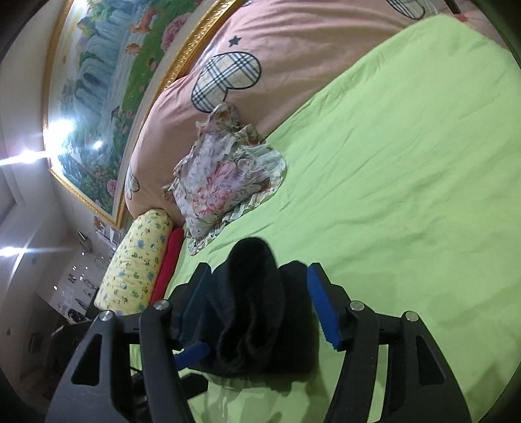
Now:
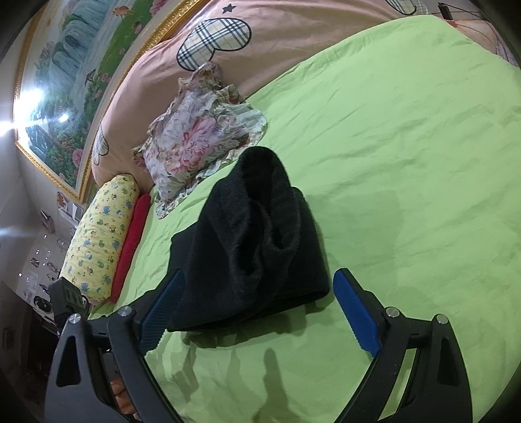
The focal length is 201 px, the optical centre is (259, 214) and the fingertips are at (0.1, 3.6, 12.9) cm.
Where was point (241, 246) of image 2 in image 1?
[225, 340]
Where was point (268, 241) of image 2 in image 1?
[247, 338]
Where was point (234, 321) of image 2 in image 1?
[239, 375]
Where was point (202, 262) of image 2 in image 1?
[206, 332]
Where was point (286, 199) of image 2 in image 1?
[274, 293]
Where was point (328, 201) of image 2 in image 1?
[331, 275]
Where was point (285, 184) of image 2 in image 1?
[274, 277]
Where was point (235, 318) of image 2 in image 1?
[237, 374]
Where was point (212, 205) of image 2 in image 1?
[211, 292]
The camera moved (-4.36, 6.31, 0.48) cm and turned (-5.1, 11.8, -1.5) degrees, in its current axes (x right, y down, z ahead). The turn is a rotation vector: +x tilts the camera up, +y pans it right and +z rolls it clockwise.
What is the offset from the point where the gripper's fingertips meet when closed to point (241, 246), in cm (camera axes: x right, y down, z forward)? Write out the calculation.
In image 1: (225, 340)
Lens distortion: too large to triangulate
Depth by eye ≈ 12.9 cm
Right of the camera = (x - centre x) * depth / focal length = (241 - 259) * 12.9 / 201 = -1.2 cm
Down from the camera = (y - centre y) * depth / focal length = (246 - 214) * 12.9 / 201 = 2.1 cm
Offset = (right, down, depth) - fingertips = (-1.2, 2.1, 12.9) - (0.1, 3.6, 12.9) = (-1.3, -1.5, 0.0) cm
If I closed now, would that point be between the fingertips? maybe
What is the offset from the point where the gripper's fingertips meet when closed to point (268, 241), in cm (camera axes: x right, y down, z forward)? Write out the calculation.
In image 1: (247, 338)
Lens distortion: too large to triangulate
Depth by eye ≈ 12.6 cm
Right of the camera = (x - centre x) * depth / focal length = (268 - 259) * 12.6 / 201 = 0.6 cm
Down from the camera = (y - centre y) * depth / focal length = (241 - 214) * 12.6 / 201 = 1.7 cm
Offset = (right, down, depth) - fingertips = (0.6, 1.7, 12.6) - (0.1, 3.6, 12.9) = (0.5, -1.9, -0.3) cm
If I closed now, would that point be between the fingertips? no
